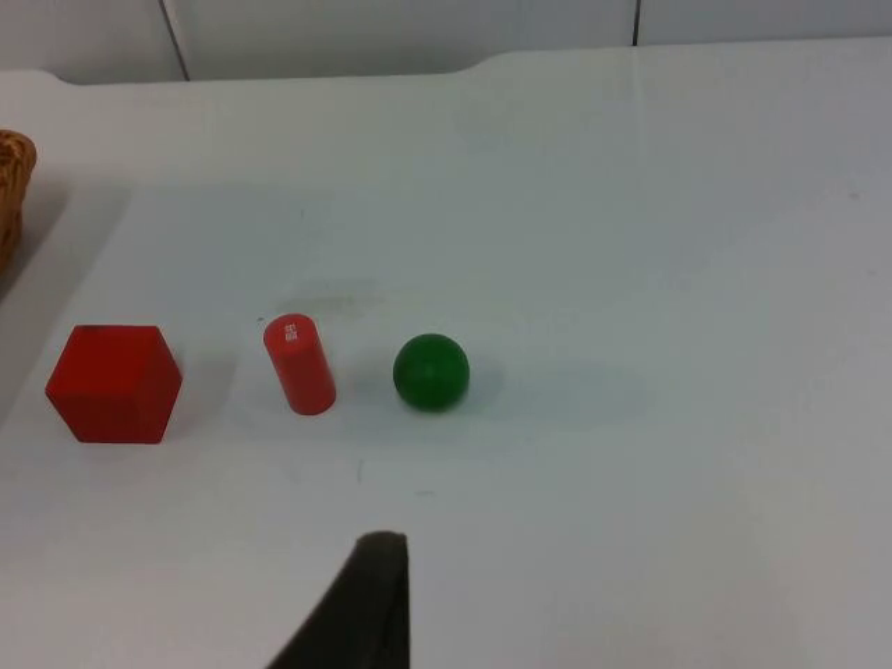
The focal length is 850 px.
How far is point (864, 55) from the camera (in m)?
0.69
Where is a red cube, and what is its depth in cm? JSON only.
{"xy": [116, 383], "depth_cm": 45.6}
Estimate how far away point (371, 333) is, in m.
0.53
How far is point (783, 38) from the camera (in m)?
0.71
